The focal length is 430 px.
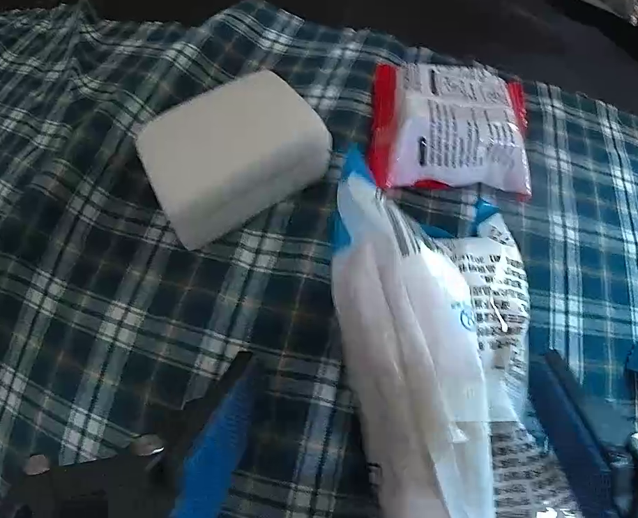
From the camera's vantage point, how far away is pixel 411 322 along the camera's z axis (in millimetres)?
90

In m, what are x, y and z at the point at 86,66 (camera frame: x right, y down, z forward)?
(-0.138, -0.105, 0.203)

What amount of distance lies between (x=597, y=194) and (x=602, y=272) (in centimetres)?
4.2

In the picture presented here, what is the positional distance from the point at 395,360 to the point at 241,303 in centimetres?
6.5

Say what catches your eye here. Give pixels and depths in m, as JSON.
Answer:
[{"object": "long white plastic bag", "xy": [434, 380], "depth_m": 0.086}, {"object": "red-and-white packet", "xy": [454, 129], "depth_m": 0.147}, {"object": "white block", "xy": [235, 157], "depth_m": 0.135}]

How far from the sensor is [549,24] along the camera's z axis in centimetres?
22.9

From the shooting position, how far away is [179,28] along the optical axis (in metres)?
0.220

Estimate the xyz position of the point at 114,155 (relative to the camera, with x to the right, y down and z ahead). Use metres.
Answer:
(-0.084, -0.040, 0.156)

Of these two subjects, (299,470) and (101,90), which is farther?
(101,90)

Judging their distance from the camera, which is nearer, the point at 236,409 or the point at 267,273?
the point at 236,409

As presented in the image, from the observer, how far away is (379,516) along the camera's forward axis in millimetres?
106

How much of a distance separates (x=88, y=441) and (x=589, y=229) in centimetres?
20.6

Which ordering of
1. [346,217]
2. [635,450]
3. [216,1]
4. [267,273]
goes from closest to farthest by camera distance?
[635,450]
[346,217]
[267,273]
[216,1]

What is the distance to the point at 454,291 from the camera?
92 millimetres

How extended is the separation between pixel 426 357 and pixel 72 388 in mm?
116

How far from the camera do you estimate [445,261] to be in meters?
0.096

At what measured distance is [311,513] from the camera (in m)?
0.107

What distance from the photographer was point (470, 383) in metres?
0.086
